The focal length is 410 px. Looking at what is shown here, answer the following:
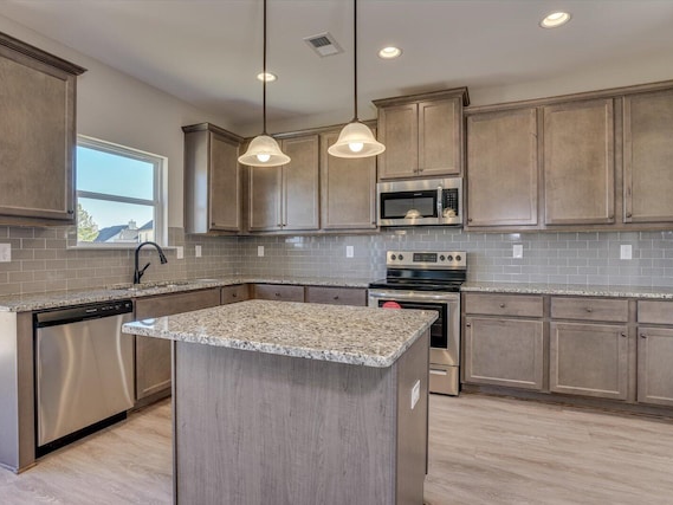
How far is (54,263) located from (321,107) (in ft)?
9.25

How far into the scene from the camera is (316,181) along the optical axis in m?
4.22

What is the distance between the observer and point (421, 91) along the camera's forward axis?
381 centimetres

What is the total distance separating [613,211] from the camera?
10.6 ft

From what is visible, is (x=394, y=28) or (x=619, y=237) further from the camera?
(x=619, y=237)

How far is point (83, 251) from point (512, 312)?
340 centimetres

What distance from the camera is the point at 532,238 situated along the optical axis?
3.72m

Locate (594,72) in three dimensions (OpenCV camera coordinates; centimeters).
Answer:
(216, -151, 346)

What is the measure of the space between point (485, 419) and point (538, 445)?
435mm

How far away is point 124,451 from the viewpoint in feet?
8.02

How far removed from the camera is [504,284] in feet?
11.8

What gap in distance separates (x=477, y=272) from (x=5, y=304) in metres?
3.60

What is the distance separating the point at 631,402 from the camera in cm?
303

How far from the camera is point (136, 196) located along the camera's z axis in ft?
11.9

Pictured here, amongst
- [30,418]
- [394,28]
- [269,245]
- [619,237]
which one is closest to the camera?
[30,418]

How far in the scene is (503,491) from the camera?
2.08m

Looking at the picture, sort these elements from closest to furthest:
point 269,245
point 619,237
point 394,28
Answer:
point 394,28 < point 619,237 < point 269,245

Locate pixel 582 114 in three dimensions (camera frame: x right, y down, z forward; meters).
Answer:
(1.97, -1.11, 3.29)

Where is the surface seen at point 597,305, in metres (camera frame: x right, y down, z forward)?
(1.96, 0.40, 3.08)

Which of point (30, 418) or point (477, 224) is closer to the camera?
point (30, 418)

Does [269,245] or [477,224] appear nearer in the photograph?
[477,224]

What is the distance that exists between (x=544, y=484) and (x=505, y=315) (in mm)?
1392

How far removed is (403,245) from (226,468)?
2944 millimetres
